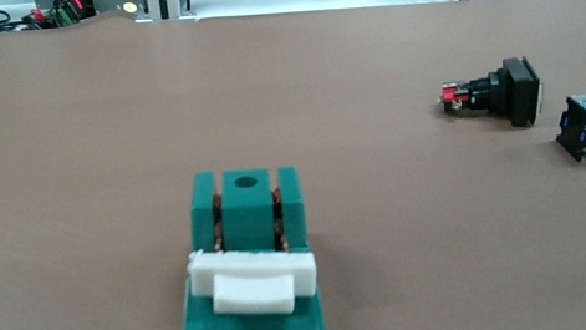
What length does the white lever at column 250, row 282 have?
(A) 19 millimetres (B) 10 millimetres (C) 5 millimetres (D) 37 millimetres
-> D
How far back from the lens is the white lever at column 250, row 282?
(A) 140 millimetres (B) 62 millimetres (C) 93 millimetres (D) 41 millimetres
-> A
